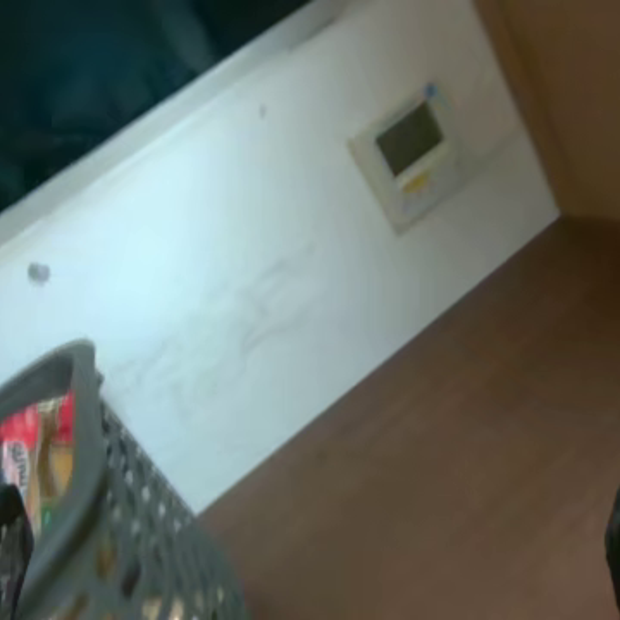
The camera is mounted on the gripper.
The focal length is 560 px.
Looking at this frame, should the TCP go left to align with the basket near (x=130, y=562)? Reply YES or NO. YES
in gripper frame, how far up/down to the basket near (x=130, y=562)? down 18.2 cm
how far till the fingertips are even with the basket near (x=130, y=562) 14.7 cm
